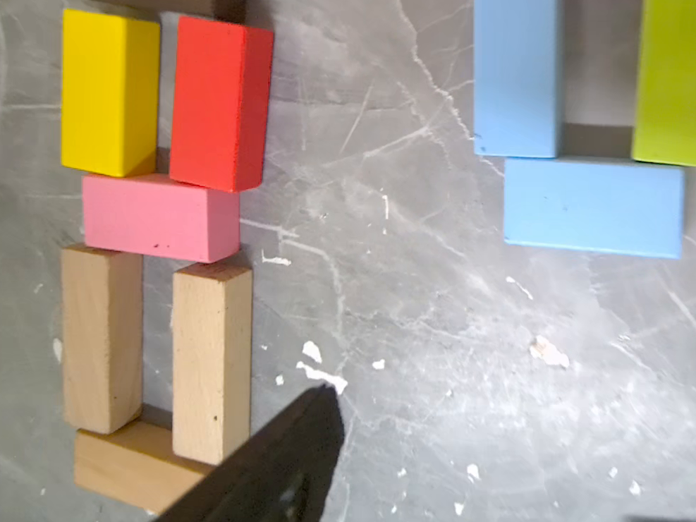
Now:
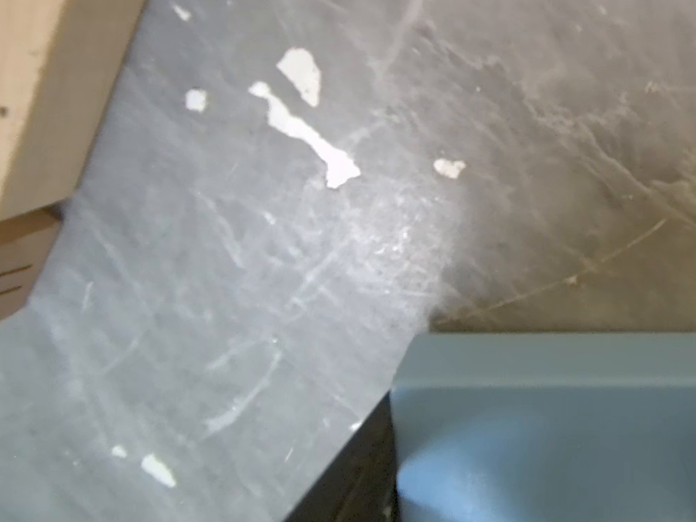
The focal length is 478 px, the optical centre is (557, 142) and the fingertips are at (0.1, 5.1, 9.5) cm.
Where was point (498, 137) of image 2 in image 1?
[391, 342]
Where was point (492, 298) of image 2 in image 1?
[421, 417]
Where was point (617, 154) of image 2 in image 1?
[439, 327]
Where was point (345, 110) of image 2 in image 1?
[332, 358]
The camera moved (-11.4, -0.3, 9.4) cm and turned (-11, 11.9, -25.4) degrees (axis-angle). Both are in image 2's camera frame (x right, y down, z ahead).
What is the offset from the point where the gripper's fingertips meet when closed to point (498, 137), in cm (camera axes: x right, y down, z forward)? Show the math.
In image 1: (391, 342)
Lens distortion: small
With the camera's turn undone = (391, 342) rotated by (11, -11.9, 25.4) degrees = (226, 143)
Parallax in x = 226 - 498 = -272 px
Pixels from centre = 226 - 557 = -331 px
Depth = (focal length · move right - pixels from centre · move ahead) / parallax = (478 · (-11.4) - (-331) · 9.4) / (-272) = (-5449.2 - (-3111.4)) / (-272) = -2337.8 / (-272) = 8.6 cm
Right of the camera = (x - centre x) · depth / focal length = (498 - 557) · 8.6 / 478 = -1.1 cm
Down from the camera = (y - centre y) · depth / focal length = (137 - 142) · 8.6 / 478 = -0.1 cm
From the fingertips = (right, down, depth) - fingertips = (-1.1, -0.1, 8.6) - (0.1, 5.1, 9.5) = (-1.2, -5.2, -0.9) cm
Between the fingers? no
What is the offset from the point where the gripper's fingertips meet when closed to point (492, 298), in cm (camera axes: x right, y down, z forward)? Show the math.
In image 1: (421, 417)
Lens distortion: small
With the camera's turn undone = (421, 417) rotated by (11, -11.9, 25.4) degrees = (231, 224)
Parallax in x = 231 - 492 = -261 px
Pixels from centre = 231 - 557 = -326 px
Depth = (focal length · move right - pixels from centre · move ahead) / parallax = (478 · (-11.4) - (-326) · 9.4) / (-261) = (-5449.2 - (-3064.4)) / (-261) = -2384.8 / (-261) = 9.1 cm
Right of the camera ≈ -1.2 cm
Down from the camera ≈ 2.8 cm
From the fingertips = (right, down, depth) - fingertips = (-1.2, 2.8, 9.1) - (0.1, 5.1, 9.5) = (-1.3, -2.3, -0.4) cm
Between the fingers? no
